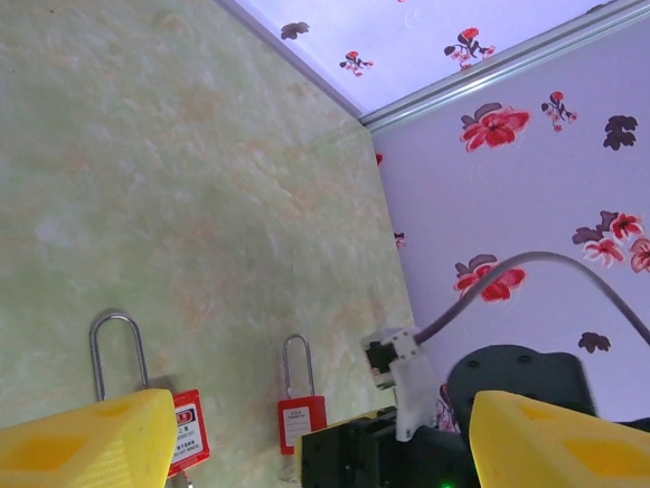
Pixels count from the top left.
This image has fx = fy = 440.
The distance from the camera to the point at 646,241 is 673 millimeters.
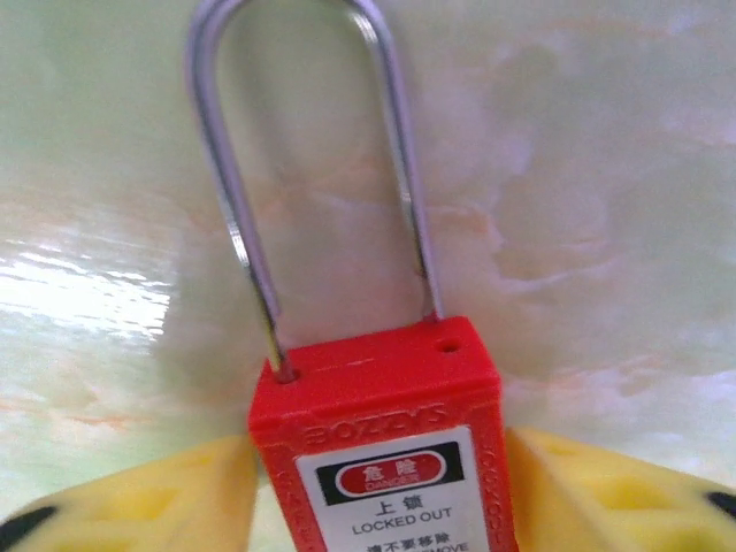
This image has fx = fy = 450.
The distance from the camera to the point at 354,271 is 79 millimeters.
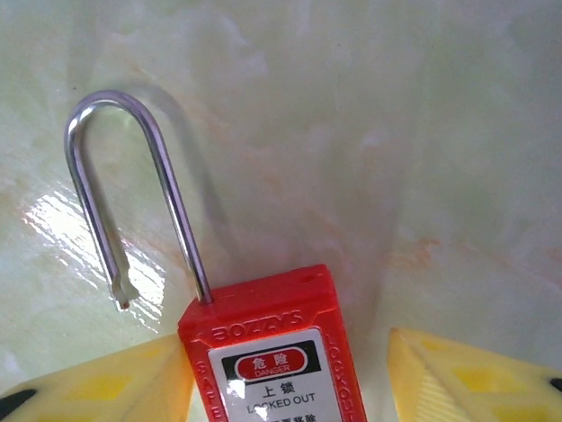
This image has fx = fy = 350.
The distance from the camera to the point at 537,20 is 85 millimeters.
